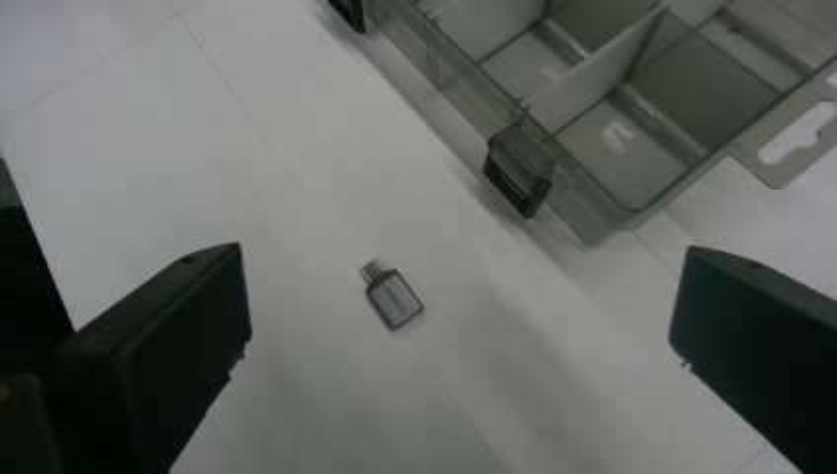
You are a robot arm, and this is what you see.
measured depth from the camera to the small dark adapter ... 0.16 m
